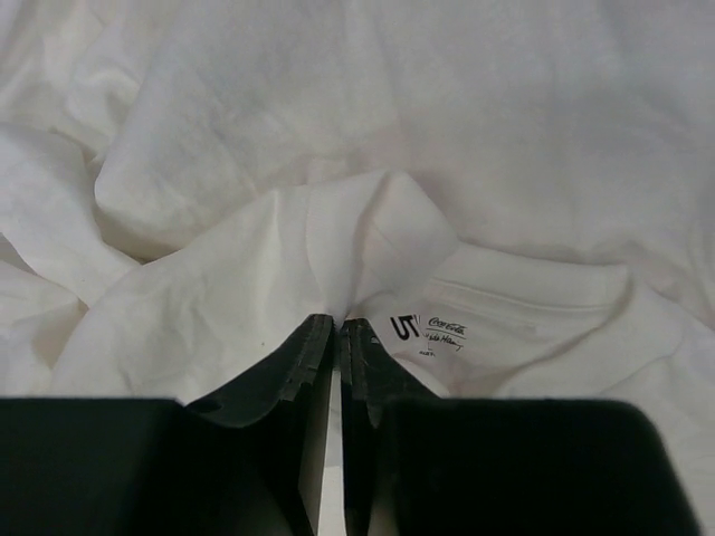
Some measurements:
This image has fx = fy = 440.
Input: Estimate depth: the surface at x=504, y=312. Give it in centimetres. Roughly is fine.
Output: 19 centimetres.
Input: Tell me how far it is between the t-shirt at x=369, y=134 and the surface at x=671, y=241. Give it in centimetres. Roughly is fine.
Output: The distance is about 12 centimetres.
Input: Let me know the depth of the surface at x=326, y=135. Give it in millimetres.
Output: Its depth is about 156 millimetres.
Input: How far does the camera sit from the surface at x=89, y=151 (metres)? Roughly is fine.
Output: That's 0.18 metres.
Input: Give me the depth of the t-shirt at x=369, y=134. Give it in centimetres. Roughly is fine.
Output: 16 centimetres or so.
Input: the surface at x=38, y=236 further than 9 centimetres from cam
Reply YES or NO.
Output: YES.
